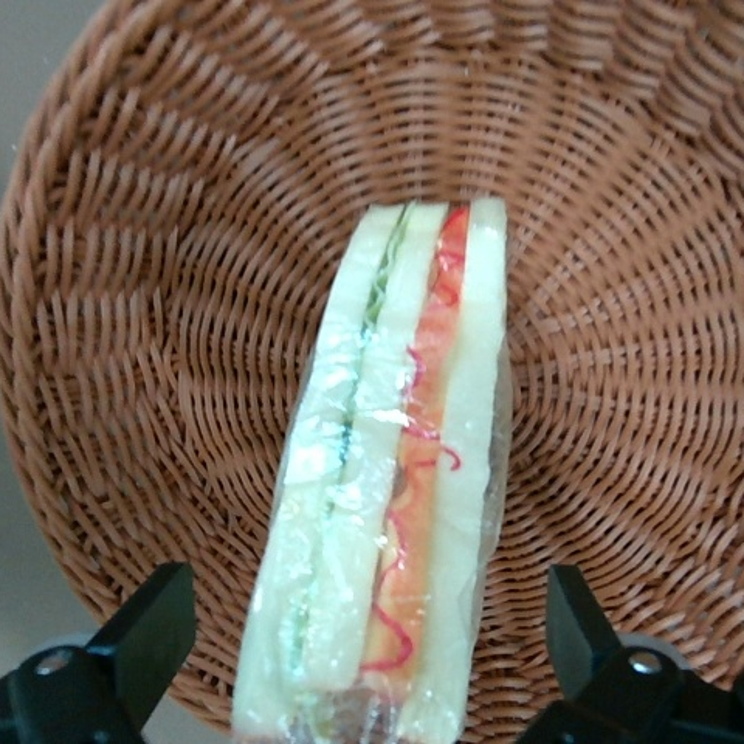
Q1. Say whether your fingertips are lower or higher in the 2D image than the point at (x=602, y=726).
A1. higher

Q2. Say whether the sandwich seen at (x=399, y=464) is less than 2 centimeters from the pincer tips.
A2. no

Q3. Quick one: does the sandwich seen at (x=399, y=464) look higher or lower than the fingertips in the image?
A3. higher

